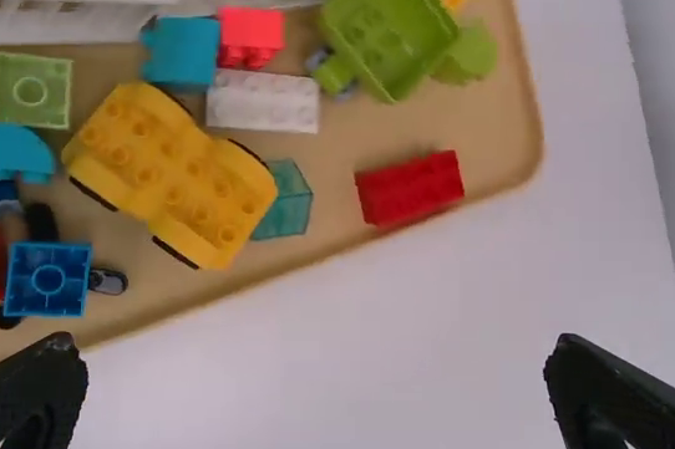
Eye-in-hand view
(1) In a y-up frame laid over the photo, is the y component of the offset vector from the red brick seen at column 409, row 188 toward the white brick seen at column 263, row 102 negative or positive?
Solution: positive
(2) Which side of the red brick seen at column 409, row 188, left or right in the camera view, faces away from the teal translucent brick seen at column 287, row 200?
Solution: right
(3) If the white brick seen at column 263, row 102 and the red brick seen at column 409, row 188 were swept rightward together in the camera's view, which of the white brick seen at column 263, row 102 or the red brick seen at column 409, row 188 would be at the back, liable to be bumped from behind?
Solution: the white brick
